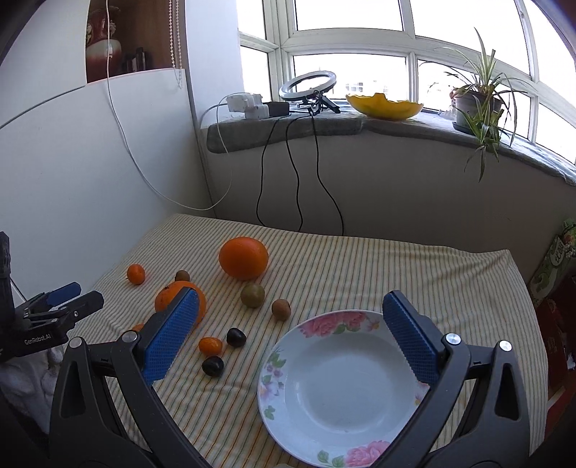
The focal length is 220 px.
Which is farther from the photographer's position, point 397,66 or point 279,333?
point 397,66

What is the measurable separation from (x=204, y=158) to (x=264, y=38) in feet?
2.857

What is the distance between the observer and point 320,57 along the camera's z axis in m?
0.944

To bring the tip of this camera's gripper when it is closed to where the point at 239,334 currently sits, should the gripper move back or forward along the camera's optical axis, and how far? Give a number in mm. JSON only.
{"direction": "forward", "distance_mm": 103}

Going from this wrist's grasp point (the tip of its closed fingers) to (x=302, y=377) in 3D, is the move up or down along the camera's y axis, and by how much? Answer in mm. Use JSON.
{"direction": "down", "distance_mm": 117}

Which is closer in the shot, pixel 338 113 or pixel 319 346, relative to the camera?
pixel 319 346

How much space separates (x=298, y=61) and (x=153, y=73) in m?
0.922

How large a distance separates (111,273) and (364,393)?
1.610 ft

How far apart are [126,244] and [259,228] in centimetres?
31.9

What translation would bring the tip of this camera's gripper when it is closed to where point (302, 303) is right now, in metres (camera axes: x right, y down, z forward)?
(0.016, 0.065, 0.159)

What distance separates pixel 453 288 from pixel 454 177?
0.904 feet

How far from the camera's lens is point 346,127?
0.433 meters

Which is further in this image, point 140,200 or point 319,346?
point 140,200

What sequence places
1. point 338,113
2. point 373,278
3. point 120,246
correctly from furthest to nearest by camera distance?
point 338,113
point 120,246
point 373,278

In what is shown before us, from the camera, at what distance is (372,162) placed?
453 mm

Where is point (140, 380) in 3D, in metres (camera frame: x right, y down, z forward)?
(-0.043, 0.044, 0.042)

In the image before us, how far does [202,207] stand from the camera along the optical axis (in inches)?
25.89

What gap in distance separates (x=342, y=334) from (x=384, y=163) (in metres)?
0.375

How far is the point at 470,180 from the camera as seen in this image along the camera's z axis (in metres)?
0.379

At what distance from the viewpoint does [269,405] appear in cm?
15.3

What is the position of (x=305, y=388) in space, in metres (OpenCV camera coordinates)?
(0.016, 0.163, 0.182)

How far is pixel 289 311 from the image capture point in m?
0.264

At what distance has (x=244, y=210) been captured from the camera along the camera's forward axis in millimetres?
630

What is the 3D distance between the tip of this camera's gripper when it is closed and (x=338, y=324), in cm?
13.3

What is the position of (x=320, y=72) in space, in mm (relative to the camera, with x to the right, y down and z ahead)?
(134, -677, 786)

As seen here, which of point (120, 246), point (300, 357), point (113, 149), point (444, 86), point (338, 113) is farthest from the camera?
point (444, 86)

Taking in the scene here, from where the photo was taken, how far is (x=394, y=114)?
39.6 centimetres
